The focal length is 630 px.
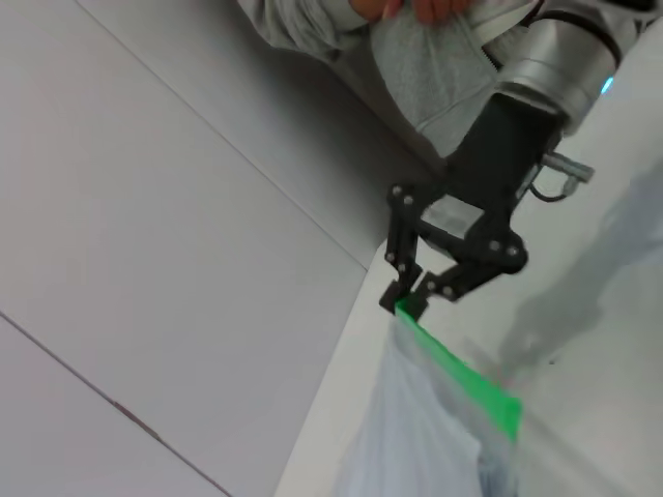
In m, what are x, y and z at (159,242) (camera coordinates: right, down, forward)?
(-0.165, -0.008, 0.631)

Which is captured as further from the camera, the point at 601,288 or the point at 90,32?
the point at 90,32

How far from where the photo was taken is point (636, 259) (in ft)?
1.212

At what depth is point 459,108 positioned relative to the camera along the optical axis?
781 mm

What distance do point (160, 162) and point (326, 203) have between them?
0.264 meters

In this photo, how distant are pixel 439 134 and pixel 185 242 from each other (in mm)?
363

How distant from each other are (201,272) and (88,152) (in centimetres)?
16.1

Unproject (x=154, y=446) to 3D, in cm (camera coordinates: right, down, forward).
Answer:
(-13.8, 16.0, 51.9)

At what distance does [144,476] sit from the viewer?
0.500 m

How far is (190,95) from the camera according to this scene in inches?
30.87

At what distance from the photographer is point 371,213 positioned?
0.947 metres

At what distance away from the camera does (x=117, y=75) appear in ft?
2.340

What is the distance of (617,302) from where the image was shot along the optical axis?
35.5 centimetres

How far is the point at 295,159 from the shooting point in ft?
2.882

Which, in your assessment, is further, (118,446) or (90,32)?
(90,32)

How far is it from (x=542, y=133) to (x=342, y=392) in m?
0.344

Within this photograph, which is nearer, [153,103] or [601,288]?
[601,288]
